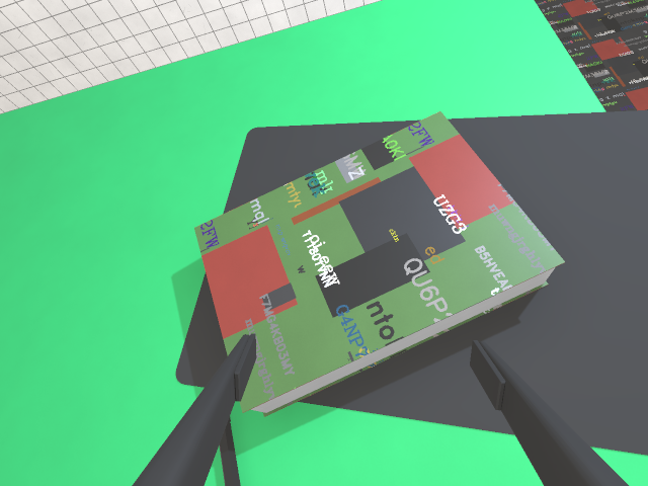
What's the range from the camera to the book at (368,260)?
about 0.234 m
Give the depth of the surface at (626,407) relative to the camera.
about 0.202 m
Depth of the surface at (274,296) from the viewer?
about 0.237 m
